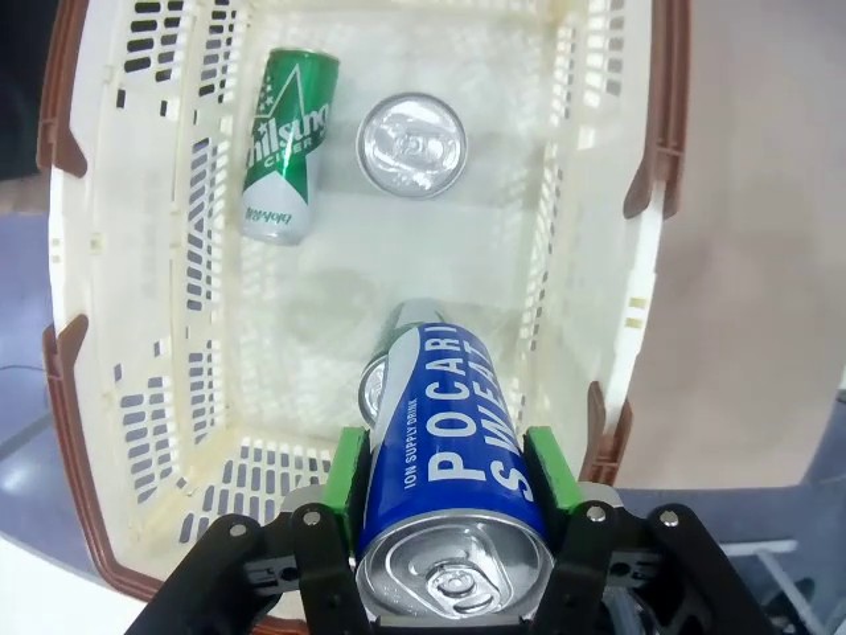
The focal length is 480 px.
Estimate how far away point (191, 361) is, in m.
0.31
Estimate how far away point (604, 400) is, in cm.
17.3
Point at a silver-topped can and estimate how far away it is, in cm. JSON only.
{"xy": [413, 144], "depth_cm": 21.3}
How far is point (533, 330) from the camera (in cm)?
31.2
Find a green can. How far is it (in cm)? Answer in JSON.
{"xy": [284, 147], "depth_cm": 28.9}
